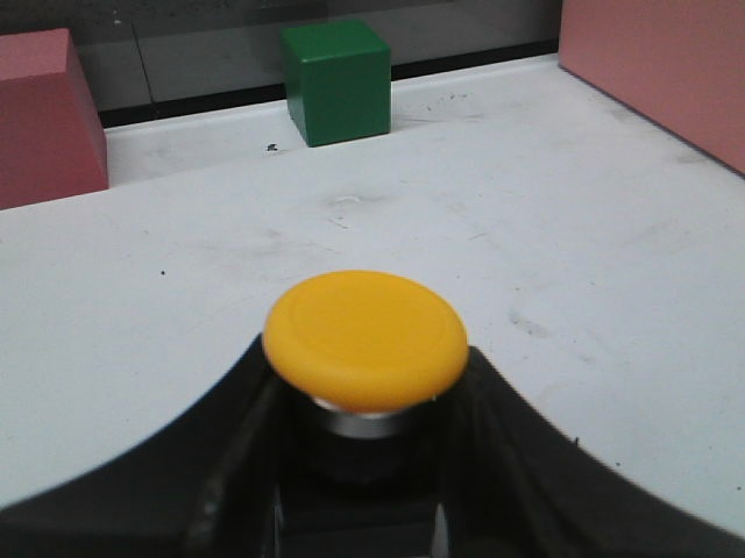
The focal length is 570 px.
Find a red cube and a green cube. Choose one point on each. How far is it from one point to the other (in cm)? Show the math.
Red cube: pixel (52, 138), depth ≈ 26.0 cm
Green cube: pixel (338, 61), depth ≈ 29.0 cm
Gap in the image plane ≈ 13.5 cm
Depth gap = 29.0 - 26.0 = 3.0 cm
Total distance = √(gap in the image plane² + depth gap²) = √(13.5² + 3.0²) = 13.8 cm
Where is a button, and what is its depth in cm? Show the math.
Location: (368, 342)
Edges: (263, 341), (466, 341)
Apparent span = 466 - 263 = 203 px
True span ≈ 3.7 cm
Depth = focal length × true span / apparent span = 570 × 3.7 / 203 = 10.4 cm
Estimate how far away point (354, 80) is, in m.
0.299
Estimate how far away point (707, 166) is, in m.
0.290
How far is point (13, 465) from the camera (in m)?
0.169
